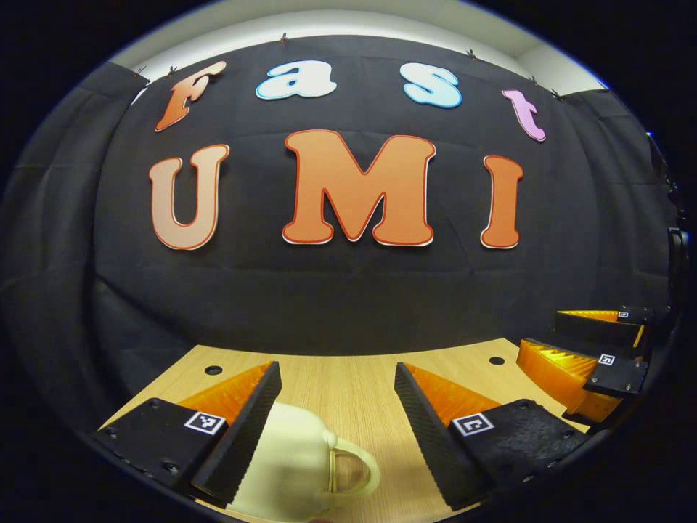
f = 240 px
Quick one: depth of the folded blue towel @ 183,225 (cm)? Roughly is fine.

This image doesn't seem to have a folded blue towel in it.

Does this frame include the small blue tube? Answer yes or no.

No

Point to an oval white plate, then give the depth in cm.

There isn't an oval white plate in this view.

